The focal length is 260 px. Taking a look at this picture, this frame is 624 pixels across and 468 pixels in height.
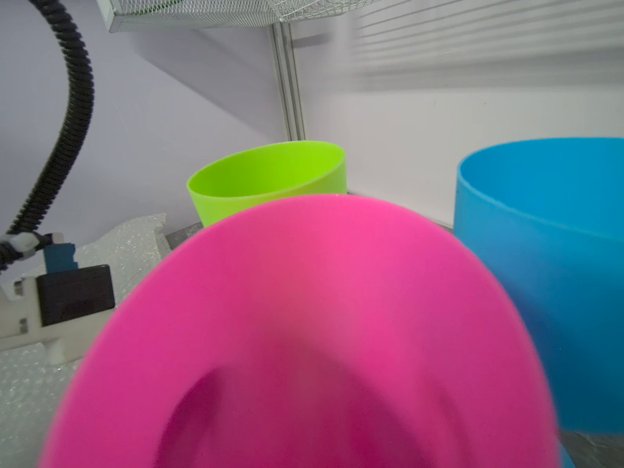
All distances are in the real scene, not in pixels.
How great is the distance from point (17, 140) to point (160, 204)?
19.4 centimetres

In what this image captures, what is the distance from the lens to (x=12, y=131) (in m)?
0.365

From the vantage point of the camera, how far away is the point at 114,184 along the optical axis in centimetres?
44.9

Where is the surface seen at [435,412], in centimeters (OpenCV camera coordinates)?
(3.7, 4.9, 7.8)

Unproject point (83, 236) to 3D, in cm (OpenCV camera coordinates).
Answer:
(-38.3, 0.3, 44.3)

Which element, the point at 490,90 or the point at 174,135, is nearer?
the point at 490,90

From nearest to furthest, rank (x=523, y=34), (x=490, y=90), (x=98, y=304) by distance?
1. (x=98, y=304)
2. (x=523, y=34)
3. (x=490, y=90)

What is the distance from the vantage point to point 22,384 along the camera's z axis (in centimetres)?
24.8

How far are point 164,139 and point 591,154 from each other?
1.796 feet

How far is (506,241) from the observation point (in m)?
0.071

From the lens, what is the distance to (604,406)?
72mm

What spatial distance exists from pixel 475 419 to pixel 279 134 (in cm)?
60.9

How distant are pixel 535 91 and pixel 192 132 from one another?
0.518 metres

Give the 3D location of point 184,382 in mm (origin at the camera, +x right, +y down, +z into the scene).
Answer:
(-38, 42, 81)

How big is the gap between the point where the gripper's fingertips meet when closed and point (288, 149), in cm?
12.2

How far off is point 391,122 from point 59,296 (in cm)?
43.3

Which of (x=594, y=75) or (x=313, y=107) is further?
(x=313, y=107)

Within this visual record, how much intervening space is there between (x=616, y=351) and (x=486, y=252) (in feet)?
0.111

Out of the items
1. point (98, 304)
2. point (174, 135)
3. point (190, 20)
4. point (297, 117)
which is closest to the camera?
point (98, 304)

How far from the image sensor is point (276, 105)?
582 millimetres

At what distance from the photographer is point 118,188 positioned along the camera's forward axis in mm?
455

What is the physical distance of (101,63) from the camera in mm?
399

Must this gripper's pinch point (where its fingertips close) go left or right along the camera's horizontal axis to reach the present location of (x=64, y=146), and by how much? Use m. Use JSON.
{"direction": "left", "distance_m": 0.143}

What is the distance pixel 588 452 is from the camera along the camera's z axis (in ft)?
0.505

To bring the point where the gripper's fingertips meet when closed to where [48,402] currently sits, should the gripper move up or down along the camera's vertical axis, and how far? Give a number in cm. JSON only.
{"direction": "down", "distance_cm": 8.6}

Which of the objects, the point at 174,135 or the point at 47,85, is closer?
the point at 47,85

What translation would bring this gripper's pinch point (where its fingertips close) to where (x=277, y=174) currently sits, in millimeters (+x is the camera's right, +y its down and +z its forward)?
(-24, -85, 74)
